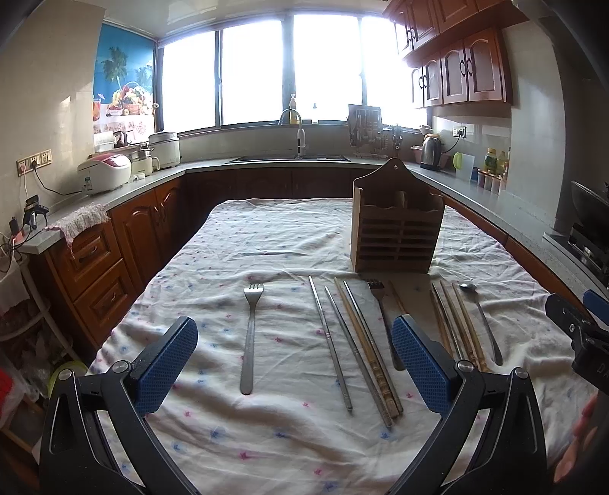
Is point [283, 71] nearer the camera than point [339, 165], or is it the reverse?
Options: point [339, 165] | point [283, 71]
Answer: point [339, 165]
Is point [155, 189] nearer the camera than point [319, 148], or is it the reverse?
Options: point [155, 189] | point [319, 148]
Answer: point [155, 189]
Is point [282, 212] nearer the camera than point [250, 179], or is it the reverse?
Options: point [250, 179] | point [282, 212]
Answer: point [282, 212]
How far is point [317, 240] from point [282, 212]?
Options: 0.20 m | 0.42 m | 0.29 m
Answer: 0.20 m
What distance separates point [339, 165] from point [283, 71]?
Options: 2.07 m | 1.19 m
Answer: 1.19 m
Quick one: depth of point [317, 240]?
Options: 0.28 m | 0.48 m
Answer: 0.48 m
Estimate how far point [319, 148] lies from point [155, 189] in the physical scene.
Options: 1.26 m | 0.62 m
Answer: 1.26 m
